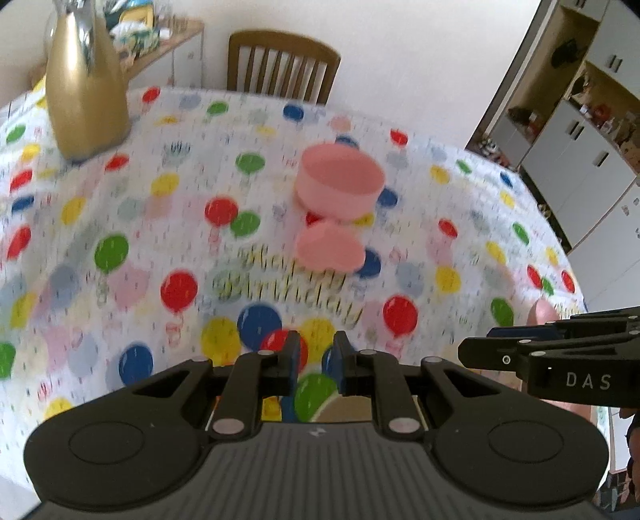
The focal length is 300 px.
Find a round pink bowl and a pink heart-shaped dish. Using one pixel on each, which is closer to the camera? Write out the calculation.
Round pink bowl: pixel (327, 165), depth ≈ 38.5 cm
Pink heart-shaped dish: pixel (325, 244), depth ≈ 33.0 cm
Depths: 33.0 < 38.5
Closer to the camera: pink heart-shaped dish
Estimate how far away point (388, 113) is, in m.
1.190
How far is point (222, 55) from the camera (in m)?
0.950
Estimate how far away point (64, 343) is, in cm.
21.2
